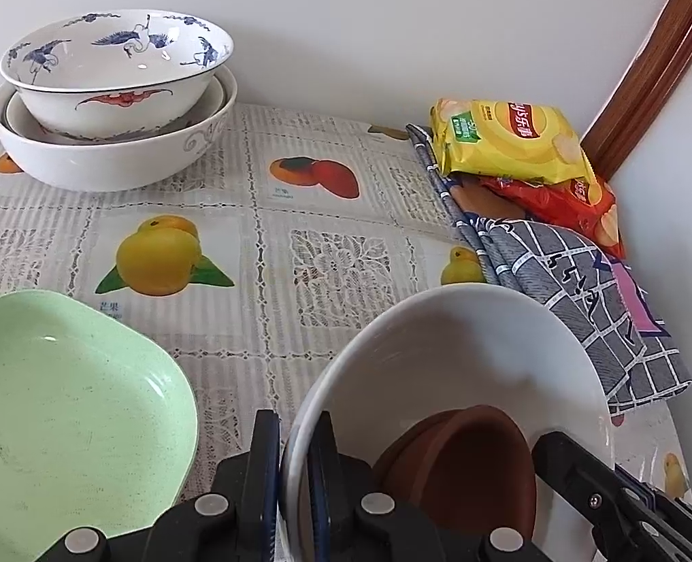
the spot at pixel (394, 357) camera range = 0.131 meters.
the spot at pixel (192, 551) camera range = 0.058 meters.
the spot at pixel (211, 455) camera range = 0.197 meters.
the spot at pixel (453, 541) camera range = 0.070 meters.
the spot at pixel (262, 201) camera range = 0.323 meters.
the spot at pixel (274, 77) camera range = 0.417 meters.
